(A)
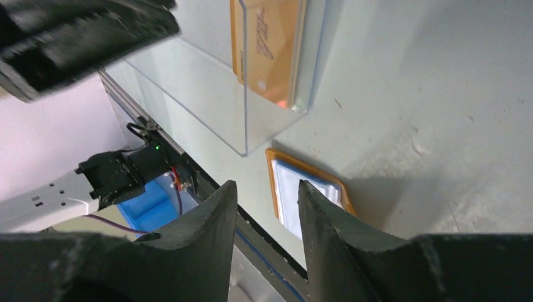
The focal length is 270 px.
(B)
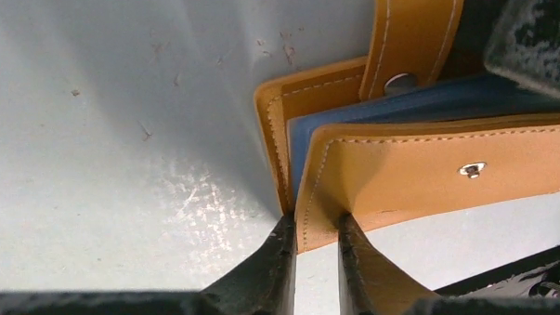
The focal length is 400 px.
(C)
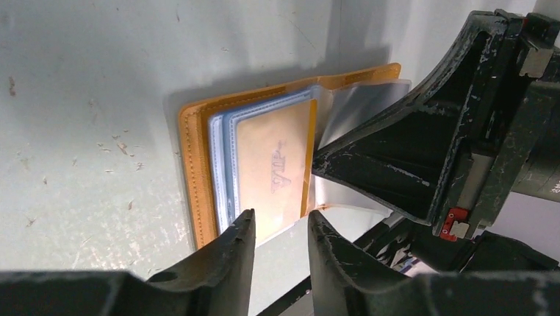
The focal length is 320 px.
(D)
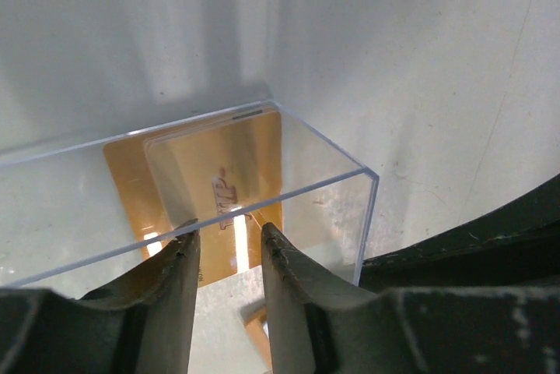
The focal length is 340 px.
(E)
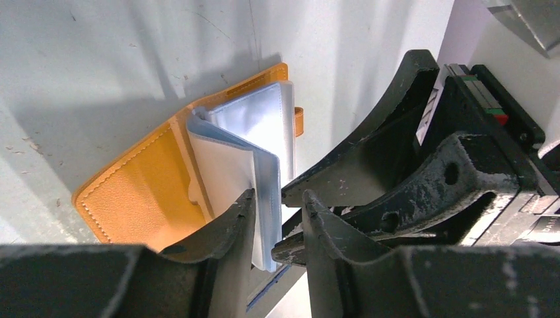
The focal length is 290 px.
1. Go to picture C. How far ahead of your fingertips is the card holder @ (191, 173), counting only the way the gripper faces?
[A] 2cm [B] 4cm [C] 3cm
A
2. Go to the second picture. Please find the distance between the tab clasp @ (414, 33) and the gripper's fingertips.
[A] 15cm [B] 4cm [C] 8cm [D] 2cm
C
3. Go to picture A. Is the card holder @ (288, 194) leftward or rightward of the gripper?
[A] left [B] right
B
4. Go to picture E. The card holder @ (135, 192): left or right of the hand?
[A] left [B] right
A
